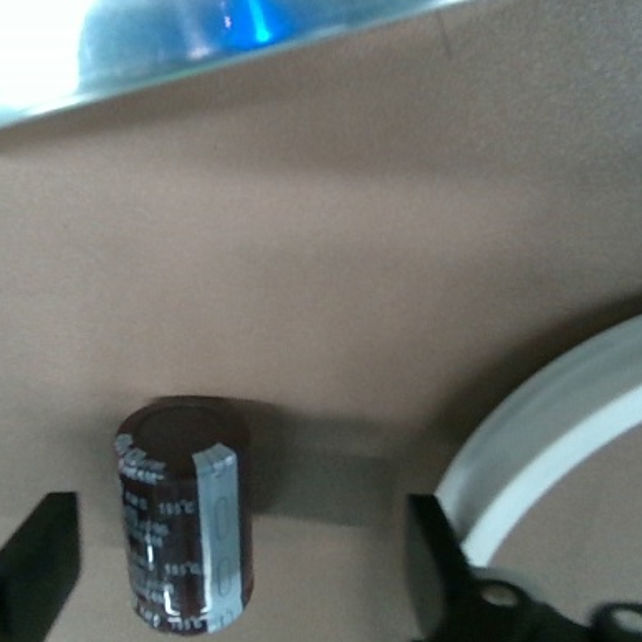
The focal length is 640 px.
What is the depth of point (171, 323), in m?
0.147
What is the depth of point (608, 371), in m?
0.135
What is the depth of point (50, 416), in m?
0.158
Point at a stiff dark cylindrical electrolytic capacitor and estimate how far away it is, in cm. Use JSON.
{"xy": [182, 512], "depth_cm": 13.0}
